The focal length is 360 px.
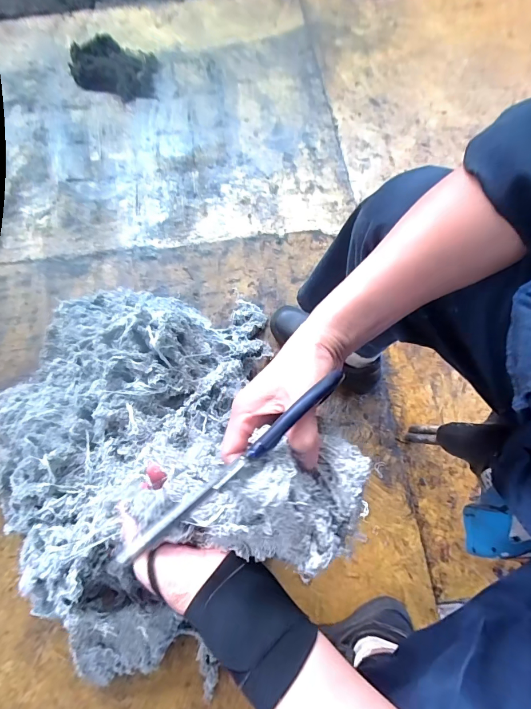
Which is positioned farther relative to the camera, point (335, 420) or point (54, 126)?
point (54, 126)

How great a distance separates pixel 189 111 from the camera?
1.09m

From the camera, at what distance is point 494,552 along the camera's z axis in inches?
19.40

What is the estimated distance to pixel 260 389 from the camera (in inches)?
10.60

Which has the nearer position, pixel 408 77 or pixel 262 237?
pixel 262 237

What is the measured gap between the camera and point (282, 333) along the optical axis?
78.9 cm

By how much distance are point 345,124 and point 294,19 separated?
0.70 m

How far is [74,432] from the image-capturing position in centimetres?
53.7

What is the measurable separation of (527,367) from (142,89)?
1.31 metres

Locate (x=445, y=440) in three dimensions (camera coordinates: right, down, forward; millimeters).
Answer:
(298, 142, 593)

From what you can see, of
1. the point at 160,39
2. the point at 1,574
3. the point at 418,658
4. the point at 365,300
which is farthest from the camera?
the point at 160,39

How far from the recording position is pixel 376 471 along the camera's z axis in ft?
2.35

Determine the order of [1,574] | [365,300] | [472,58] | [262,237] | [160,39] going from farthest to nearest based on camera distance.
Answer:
[160,39], [472,58], [262,237], [1,574], [365,300]

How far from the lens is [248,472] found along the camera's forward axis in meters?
0.24

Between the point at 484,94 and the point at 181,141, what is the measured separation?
84.8cm

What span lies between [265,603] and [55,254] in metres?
0.95

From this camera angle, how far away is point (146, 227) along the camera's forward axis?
938mm

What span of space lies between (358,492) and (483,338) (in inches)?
9.22

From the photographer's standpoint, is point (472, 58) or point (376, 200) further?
point (472, 58)

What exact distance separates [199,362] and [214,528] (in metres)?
0.38

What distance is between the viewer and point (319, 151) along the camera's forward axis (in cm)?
97.9

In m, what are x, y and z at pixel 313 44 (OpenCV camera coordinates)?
(0.154, -0.994, 1.150)

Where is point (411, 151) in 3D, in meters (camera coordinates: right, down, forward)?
(0.387, -0.540, 0.952)
